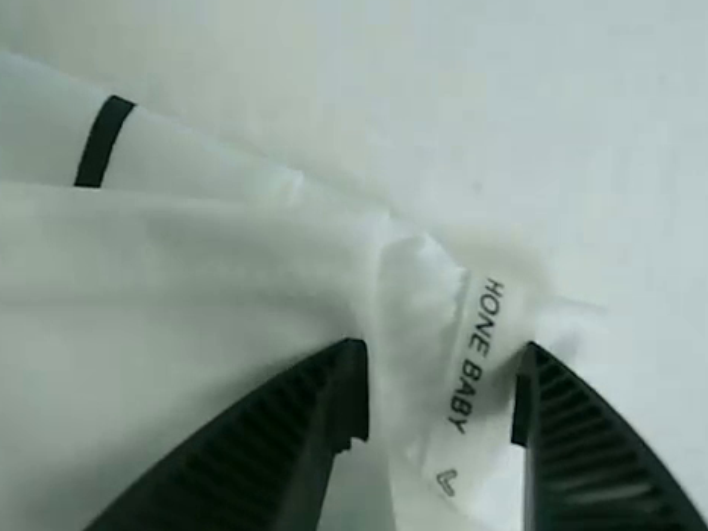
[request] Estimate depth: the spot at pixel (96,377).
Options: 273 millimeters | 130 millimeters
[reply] 130 millimeters
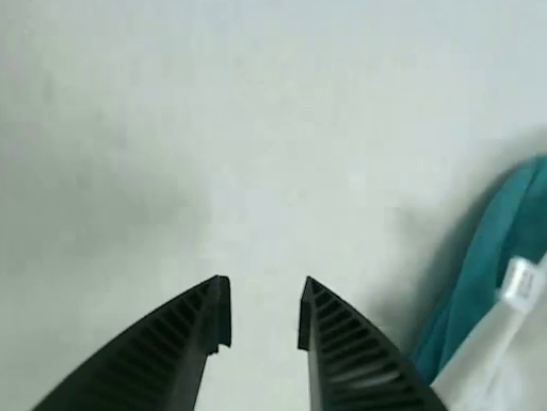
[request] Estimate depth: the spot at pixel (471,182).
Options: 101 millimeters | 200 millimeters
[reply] 200 millimeters
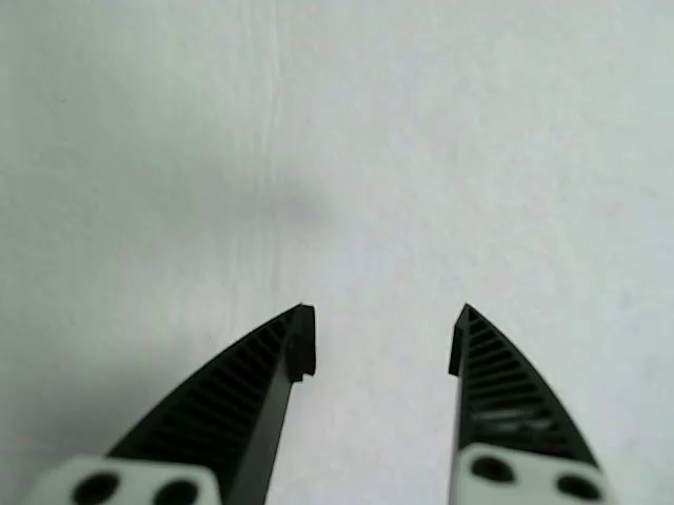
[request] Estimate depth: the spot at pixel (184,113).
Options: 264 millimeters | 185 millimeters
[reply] 185 millimeters
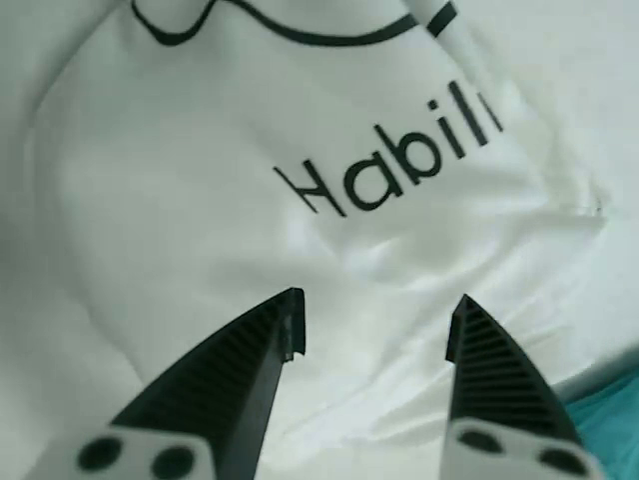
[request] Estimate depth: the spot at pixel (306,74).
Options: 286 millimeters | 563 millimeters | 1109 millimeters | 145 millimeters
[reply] 145 millimeters
